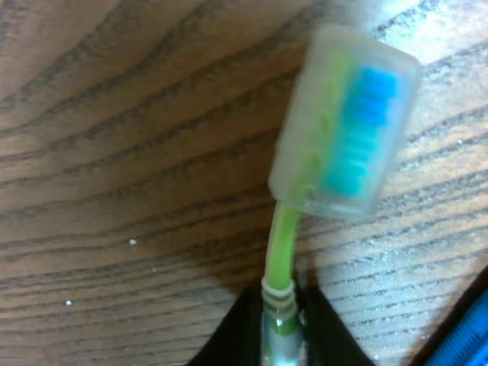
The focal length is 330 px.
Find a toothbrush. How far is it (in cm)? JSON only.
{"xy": [340, 141], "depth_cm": 7.5}
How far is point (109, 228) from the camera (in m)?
0.09
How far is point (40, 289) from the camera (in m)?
0.10
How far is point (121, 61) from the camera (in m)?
0.08
